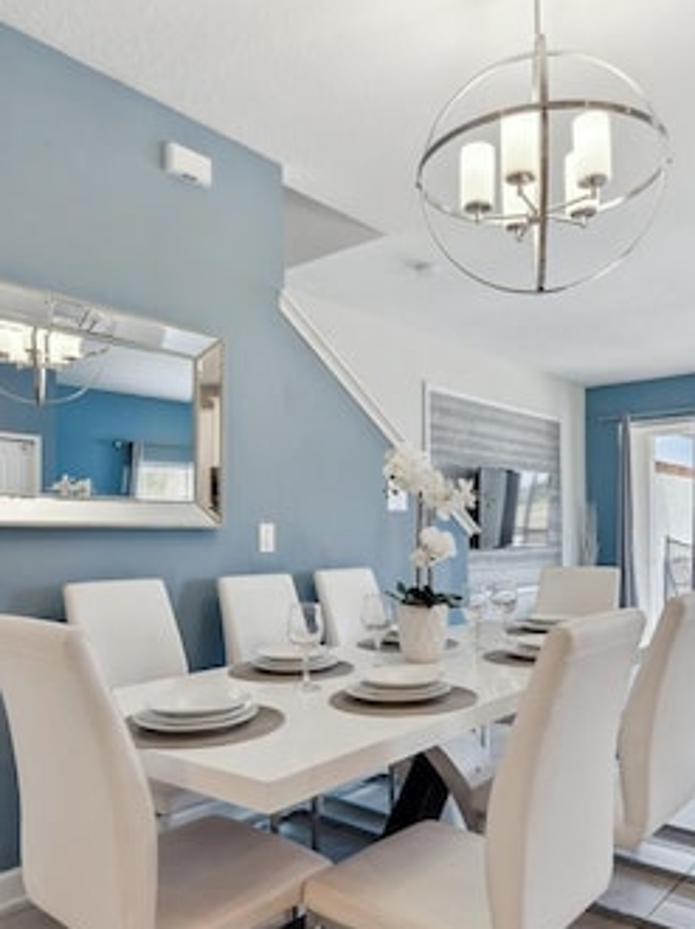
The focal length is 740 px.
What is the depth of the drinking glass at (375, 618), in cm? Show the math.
Endpoints: (375, 591), (375, 651)
True size ≈ 17.8 cm
Size in the image = 651 − 591 = 60 px
Depth = focal length × true size / size in the image = 740 × 17.8 / 60 = 219.5 cm
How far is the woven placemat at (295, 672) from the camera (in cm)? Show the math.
Endpoints: (229, 672), (353, 667)
True size ≈ 36.1 cm
Size in the image = √((353 − 229)² + (672 − 667)²) = 124 px
Depth = focal length × true size / size in the image = 740 × 36.1 / 124 = 215.4 cm
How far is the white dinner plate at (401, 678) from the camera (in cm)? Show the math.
Endpoints: (360, 678), (442, 675)
True size ≈ 20.3 cm
Size in the image = √((442 − 360)² + (678 − 675)²) = 82 px
Depth = focal length × true size / size in the image = 740 × 20.3 / 82 = 183.2 cm
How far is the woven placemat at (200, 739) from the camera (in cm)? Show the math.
Endpoints: (132, 738), (284, 721)
True size ≈ 31.1 cm
Size in the image = √((284 − 132)² + (738 − 721)²) = 153 px
Depth = focal length × true size / size in the image = 740 × 31.1 / 153 = 150.4 cm
